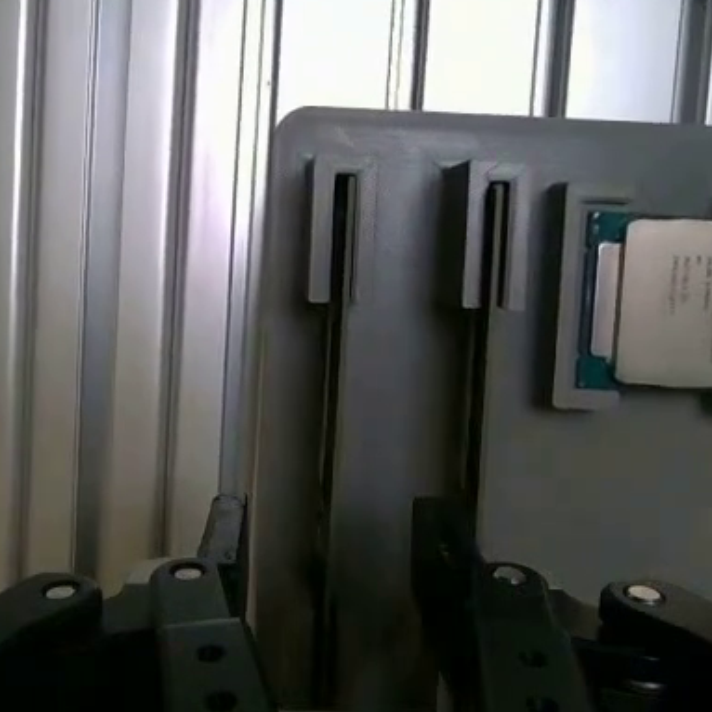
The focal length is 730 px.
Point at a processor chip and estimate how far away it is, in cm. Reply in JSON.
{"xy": [692, 272], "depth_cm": 18.1}
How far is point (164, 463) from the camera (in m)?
0.203
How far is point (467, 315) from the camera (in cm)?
19.3
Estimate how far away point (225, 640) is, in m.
0.086
